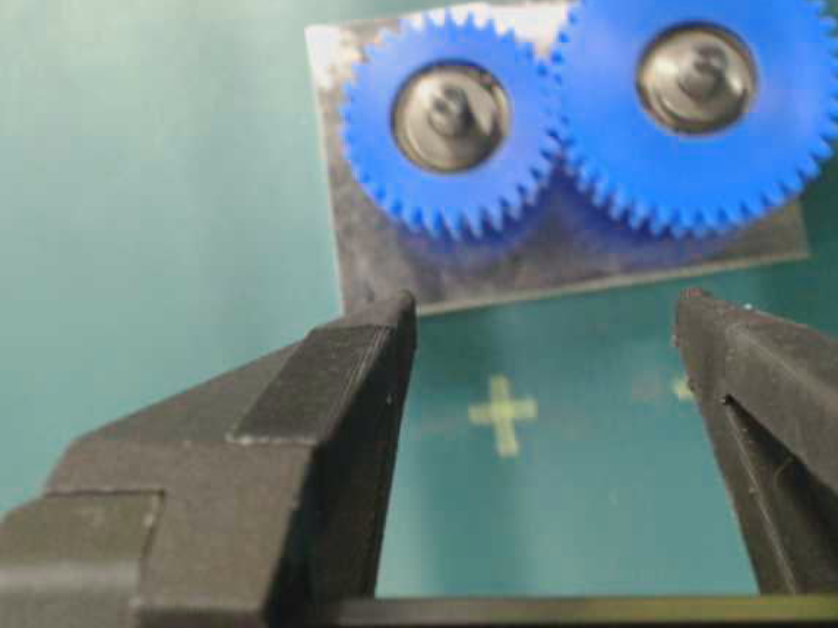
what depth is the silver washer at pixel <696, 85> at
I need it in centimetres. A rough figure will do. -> 26 cm.
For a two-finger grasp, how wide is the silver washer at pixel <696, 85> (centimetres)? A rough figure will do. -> 3 cm.
